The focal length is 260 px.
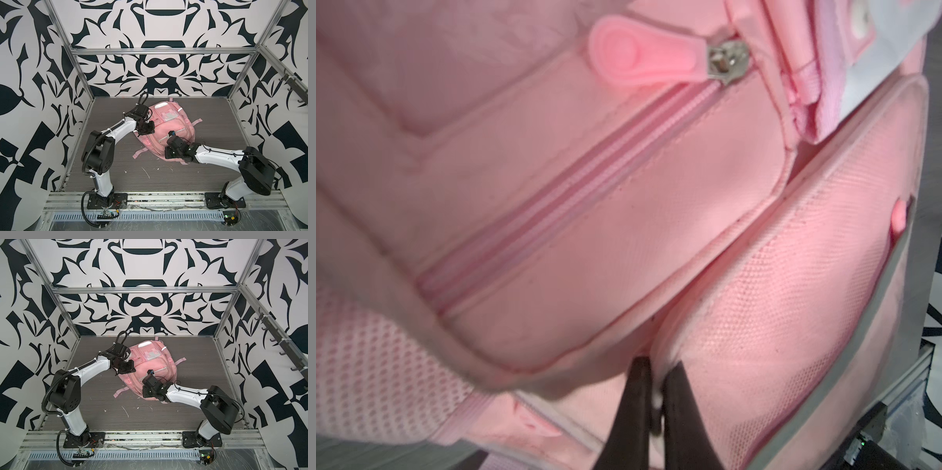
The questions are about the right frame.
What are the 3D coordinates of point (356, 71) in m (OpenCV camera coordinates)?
(-0.062, -0.035, 0.065)

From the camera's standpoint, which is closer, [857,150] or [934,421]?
[857,150]

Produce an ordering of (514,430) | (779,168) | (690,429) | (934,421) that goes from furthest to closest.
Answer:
(934,421) → (514,430) → (779,168) → (690,429)

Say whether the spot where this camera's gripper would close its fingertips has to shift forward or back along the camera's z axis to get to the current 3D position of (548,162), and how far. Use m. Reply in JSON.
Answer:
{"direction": "back", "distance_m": 0.024}

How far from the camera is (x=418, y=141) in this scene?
2.68 inches

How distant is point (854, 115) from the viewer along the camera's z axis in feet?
0.383

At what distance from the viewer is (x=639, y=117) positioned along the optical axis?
76 millimetres

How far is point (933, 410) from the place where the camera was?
0.525m

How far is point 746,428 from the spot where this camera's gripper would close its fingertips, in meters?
0.081

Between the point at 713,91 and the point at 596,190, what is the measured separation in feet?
0.155

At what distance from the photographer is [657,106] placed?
0.076 metres

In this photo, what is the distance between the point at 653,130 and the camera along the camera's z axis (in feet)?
0.252

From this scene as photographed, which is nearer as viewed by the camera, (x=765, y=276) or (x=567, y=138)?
(x=567, y=138)

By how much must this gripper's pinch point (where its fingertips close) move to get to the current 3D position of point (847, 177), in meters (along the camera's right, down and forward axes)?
(0.096, -0.073, 0.020)

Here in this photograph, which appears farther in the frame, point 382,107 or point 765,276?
point 765,276

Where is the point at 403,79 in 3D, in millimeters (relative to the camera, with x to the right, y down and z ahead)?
(-54, -35, 67)

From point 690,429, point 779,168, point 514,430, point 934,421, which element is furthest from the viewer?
point 934,421

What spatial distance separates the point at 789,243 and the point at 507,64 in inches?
4.53

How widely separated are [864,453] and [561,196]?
22.27 inches

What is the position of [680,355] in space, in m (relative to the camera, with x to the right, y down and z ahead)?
(0.018, 0.039, 0.091)

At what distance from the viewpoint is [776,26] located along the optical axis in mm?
83

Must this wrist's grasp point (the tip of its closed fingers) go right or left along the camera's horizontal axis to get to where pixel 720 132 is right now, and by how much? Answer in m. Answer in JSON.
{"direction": "right", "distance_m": 0.022}

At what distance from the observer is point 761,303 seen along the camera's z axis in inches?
4.33

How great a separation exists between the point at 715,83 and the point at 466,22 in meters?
0.069

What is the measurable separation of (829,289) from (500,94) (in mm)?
171

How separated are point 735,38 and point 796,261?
0.289 ft

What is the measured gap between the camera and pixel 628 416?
0.224ft
